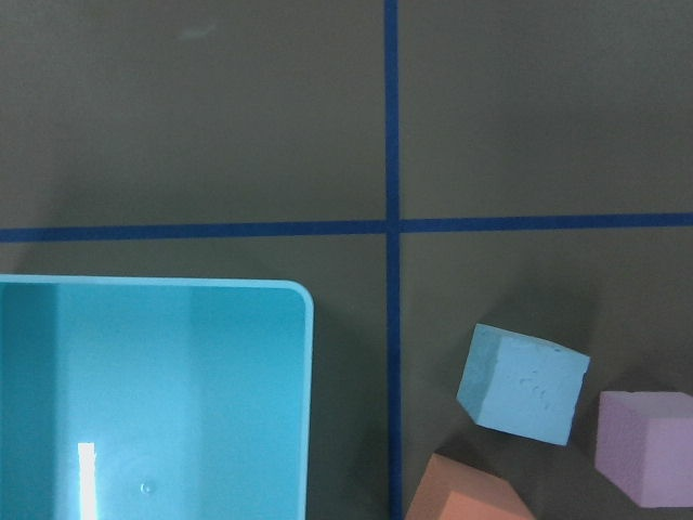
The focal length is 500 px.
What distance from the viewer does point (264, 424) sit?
0.371 m

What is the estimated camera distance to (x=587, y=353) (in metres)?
0.385

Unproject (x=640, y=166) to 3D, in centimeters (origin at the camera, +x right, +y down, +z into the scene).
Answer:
(22.3, -7.3, 38.0)

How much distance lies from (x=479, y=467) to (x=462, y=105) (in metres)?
0.274

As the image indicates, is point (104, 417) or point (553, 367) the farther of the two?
point (104, 417)

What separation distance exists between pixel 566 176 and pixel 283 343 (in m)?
0.247

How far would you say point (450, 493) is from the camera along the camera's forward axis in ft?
1.063

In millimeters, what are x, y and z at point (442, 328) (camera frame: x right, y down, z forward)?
(73, 51, 381)

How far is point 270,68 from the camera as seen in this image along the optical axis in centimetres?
37.0

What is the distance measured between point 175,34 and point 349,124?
142mm

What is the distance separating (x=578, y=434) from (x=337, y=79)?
12.84 inches

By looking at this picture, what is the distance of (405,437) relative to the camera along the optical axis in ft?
1.255

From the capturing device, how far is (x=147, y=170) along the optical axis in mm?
370

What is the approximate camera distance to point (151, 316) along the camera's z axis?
368 mm

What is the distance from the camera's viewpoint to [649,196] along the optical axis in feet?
1.252

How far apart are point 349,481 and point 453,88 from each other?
0.306 m

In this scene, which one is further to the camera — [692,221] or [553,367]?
[692,221]

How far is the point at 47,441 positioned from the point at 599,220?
17.41 inches

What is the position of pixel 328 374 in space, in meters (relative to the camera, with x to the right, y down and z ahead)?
(-0.014, 0.085, 0.379)

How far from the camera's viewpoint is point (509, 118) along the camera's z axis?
376 mm
